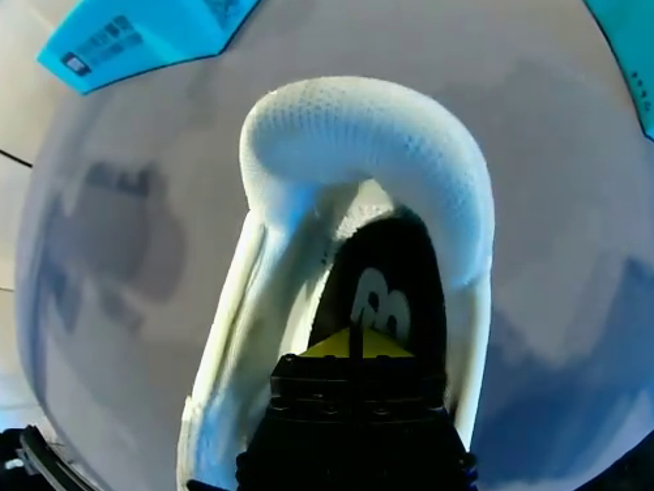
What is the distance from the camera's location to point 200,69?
0.20 meters

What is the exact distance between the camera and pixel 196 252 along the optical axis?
0.17 metres

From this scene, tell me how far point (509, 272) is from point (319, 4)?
272mm

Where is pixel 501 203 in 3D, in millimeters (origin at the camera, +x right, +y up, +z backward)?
(100, 23, -134)

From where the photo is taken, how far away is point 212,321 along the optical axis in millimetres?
163

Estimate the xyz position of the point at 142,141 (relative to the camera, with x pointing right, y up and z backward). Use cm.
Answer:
(-17.7, 9.2, -20.3)

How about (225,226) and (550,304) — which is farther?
(225,226)

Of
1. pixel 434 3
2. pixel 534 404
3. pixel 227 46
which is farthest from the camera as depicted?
pixel 227 46

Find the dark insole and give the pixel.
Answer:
[379,285]

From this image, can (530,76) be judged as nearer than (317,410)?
No

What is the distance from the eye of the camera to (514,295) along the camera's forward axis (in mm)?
126

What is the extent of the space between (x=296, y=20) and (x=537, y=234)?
257mm

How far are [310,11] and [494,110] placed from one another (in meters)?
0.19

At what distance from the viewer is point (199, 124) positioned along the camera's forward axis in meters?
0.19

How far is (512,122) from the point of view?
0.14m

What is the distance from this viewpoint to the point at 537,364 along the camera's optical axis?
0.12 m

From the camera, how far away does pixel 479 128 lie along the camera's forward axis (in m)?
0.14
